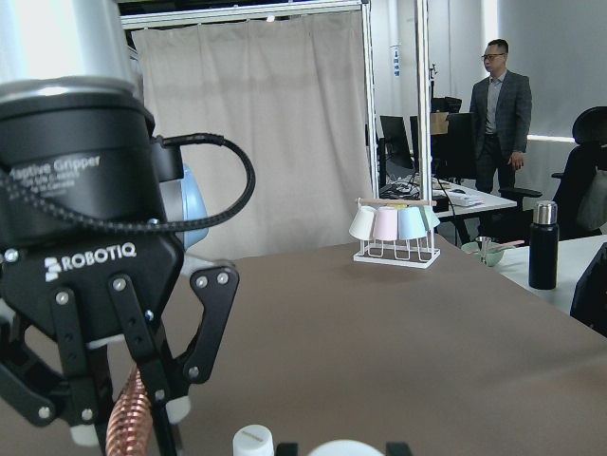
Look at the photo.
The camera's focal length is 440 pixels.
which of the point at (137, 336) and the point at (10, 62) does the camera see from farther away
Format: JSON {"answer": "point at (137, 336)"}
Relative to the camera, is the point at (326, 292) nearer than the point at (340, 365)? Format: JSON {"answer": false}
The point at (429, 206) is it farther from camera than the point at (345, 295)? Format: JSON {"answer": true}
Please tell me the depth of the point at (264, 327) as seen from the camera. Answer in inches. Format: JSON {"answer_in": 38.2}
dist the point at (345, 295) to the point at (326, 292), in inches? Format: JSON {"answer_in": 2.2}
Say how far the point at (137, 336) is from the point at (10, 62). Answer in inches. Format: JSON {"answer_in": 5.0}
